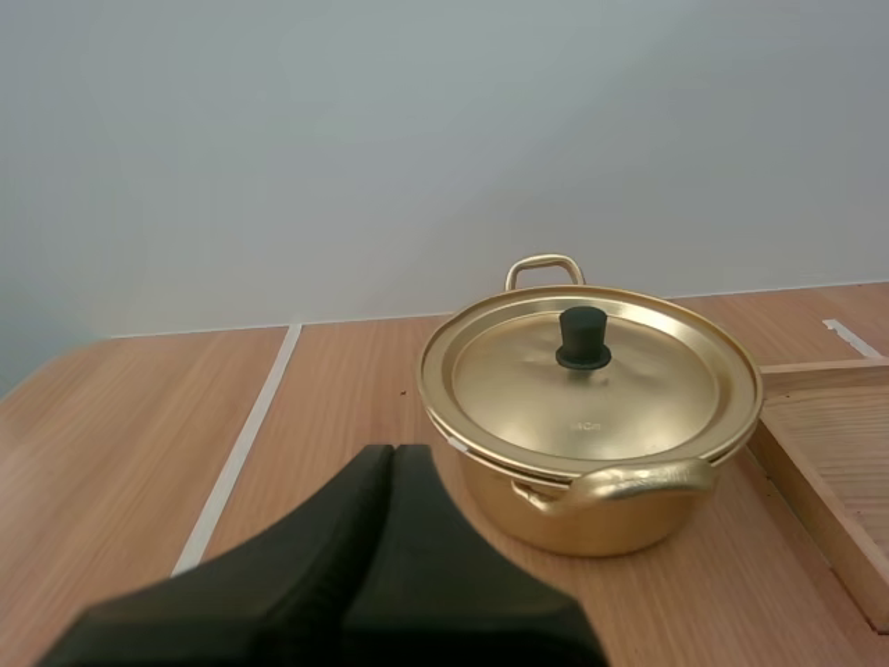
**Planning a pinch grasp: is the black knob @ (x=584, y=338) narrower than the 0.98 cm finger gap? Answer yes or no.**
no

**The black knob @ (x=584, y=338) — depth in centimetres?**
From the lens, the black knob @ (x=584, y=338) is about 26.4 cm away.

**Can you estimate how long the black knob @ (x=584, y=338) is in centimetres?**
Based on the photo, the length of the black knob @ (x=584, y=338) is estimated at 3.2 cm.

